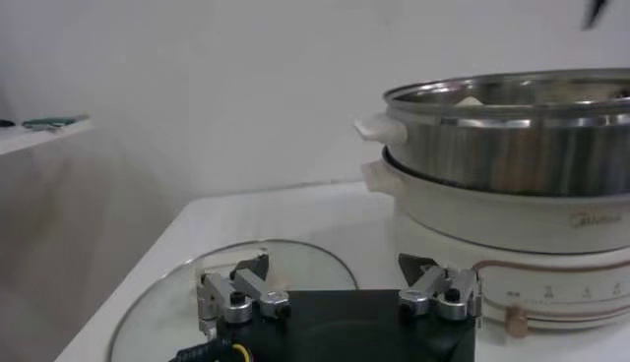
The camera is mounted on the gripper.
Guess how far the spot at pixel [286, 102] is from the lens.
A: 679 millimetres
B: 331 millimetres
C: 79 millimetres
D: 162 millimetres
A
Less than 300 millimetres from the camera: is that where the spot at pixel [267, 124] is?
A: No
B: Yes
A
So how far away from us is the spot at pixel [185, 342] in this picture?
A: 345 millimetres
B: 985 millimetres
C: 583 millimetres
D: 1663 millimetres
A
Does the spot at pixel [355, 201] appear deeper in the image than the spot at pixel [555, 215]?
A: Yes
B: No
A
